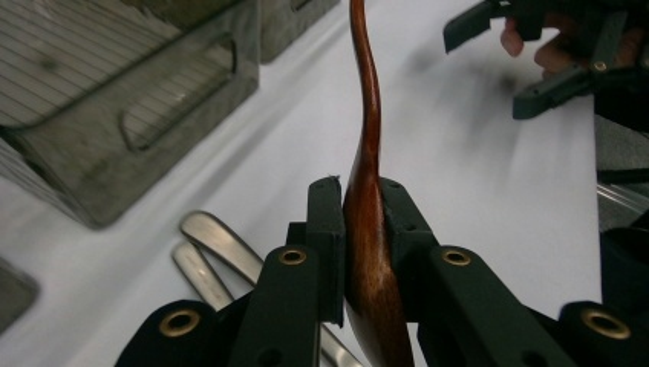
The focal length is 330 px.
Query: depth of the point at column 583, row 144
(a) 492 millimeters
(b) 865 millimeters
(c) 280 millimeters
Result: c
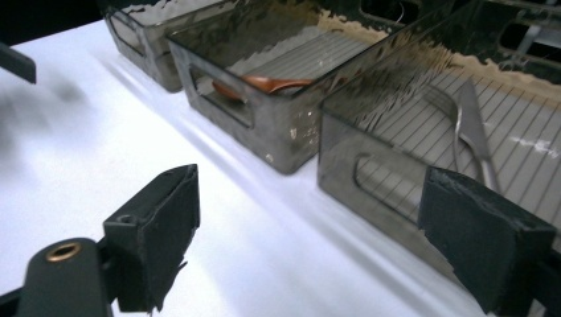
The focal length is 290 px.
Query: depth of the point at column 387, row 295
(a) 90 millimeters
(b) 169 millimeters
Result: b
